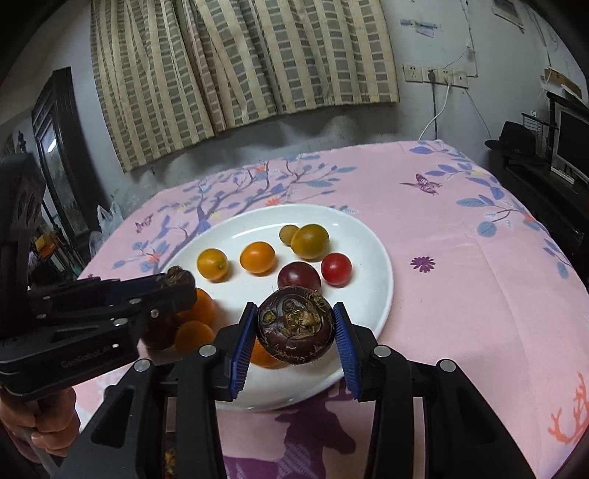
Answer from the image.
Looking at this photo, would you say the spot at pixel (254, 129) is nearer to the camera than the spot at pixel (283, 228)? Write 1 for yes and 0 for no.
0
Which lies at a shorter distance from the camera: the spot at pixel (156, 149) or the spot at pixel (345, 329)?
In the comparison between the spot at pixel (156, 149) and the spot at pixel (345, 329), the closer to the camera is the spot at pixel (345, 329).
How much greater is the camera distance to the spot at pixel (416, 219) than to the spot at pixel (147, 379)?
Measured from the camera, the spot at pixel (416, 219) sits behind the spot at pixel (147, 379) by 204 millimetres.
Camera distance of the spot at pixel (218, 379)?
The camera is separated from the spot at pixel (218, 379) by 67 millimetres.
